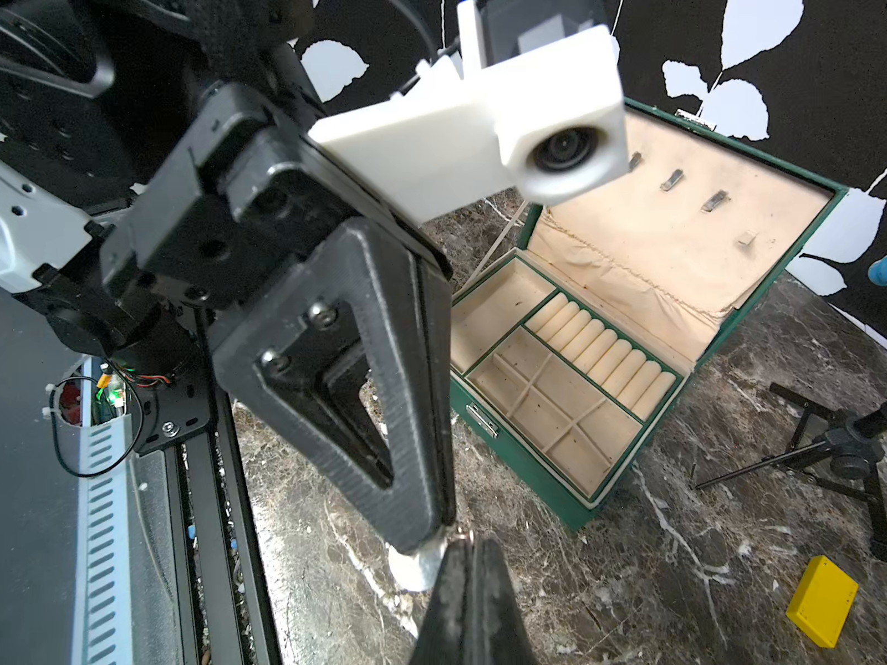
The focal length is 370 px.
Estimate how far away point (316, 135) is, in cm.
9.8
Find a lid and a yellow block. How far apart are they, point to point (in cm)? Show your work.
Lid: at (670, 241), depth ≈ 33.3 cm
Yellow block: at (822, 601), depth ≈ 30.3 cm
Gap across the image ≈ 30.2 cm
Depth gap = 33.3 - 30.3 = 3.0 cm
Straight-line distance = √(gap across the image² + depth gap²) = √(30.2² + 3.0²) = 30.3 cm
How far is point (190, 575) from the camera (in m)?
0.313
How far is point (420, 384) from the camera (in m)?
0.096
